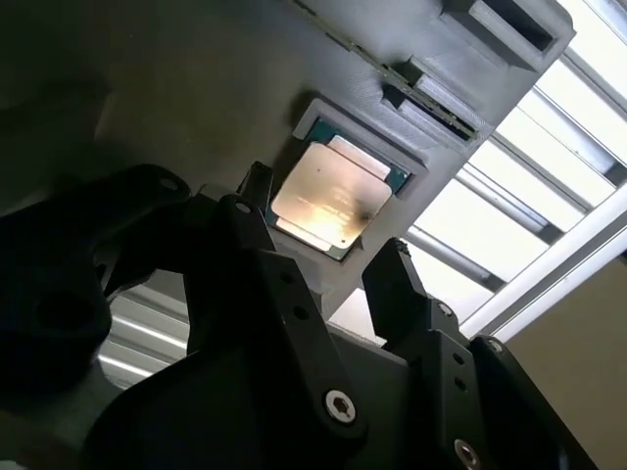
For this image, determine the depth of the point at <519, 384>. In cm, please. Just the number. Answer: 9.7
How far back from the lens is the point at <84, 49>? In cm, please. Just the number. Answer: 14.6
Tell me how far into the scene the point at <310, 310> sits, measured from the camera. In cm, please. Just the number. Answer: 8.1
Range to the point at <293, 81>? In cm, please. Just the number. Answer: 15.4
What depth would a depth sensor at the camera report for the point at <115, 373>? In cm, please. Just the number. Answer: 25.2
